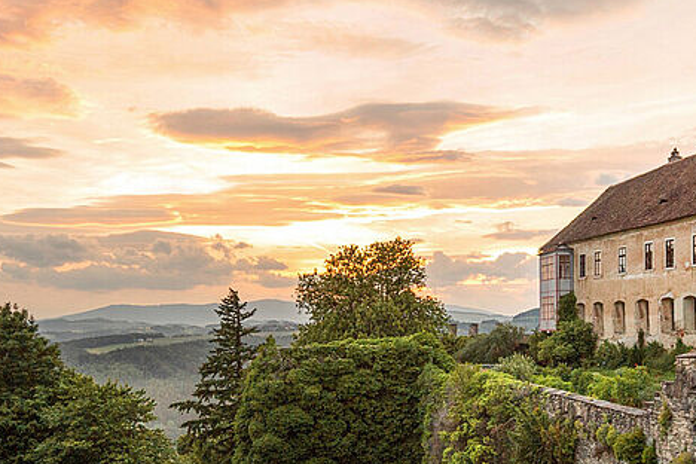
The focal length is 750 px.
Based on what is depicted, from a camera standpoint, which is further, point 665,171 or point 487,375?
point 665,171

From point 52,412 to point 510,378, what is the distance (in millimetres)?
16209

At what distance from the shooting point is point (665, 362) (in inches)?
1206

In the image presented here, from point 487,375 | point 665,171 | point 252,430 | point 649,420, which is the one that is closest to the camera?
point 649,420

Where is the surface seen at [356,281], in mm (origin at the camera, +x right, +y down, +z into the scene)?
(851, 3627, 53311)

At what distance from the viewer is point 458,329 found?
4991cm

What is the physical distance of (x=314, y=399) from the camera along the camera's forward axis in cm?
3153

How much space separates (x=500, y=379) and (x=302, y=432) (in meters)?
11.8

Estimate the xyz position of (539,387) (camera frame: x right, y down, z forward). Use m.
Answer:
(5.26, 4.25, 19.87)

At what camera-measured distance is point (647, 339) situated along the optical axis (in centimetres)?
3499

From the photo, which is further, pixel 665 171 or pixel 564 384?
pixel 665 171

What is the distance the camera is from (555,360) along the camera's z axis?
35.7 m

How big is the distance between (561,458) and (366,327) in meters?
30.6

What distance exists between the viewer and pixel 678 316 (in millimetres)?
33068

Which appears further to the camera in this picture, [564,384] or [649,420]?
[564,384]

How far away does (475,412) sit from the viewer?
897 inches

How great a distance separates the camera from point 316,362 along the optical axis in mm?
32163

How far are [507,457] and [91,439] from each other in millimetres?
14783

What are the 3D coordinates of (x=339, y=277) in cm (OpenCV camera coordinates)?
(-30, 334, 5382)

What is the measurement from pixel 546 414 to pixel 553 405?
448mm

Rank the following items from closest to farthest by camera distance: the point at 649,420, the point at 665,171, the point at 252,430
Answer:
1. the point at 649,420
2. the point at 252,430
3. the point at 665,171

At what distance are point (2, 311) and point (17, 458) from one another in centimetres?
565

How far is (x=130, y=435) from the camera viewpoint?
28372 millimetres
